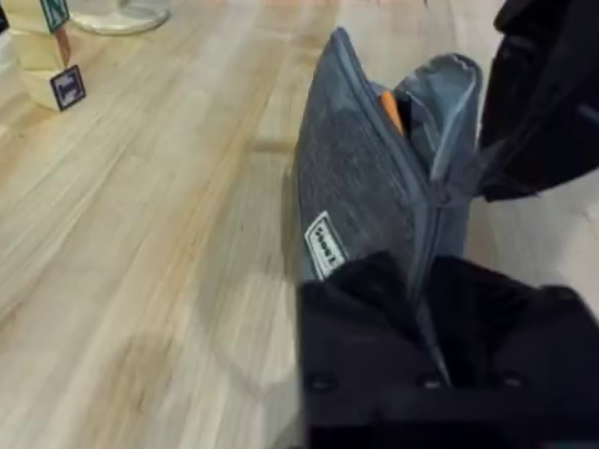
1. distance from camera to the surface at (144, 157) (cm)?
approximately 33.7 cm
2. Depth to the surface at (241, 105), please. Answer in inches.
approximately 15.5 in
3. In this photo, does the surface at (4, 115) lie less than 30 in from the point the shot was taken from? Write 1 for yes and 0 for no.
1
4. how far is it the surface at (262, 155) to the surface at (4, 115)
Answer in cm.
approximately 20.5 cm
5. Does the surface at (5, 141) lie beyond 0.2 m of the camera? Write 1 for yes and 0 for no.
1
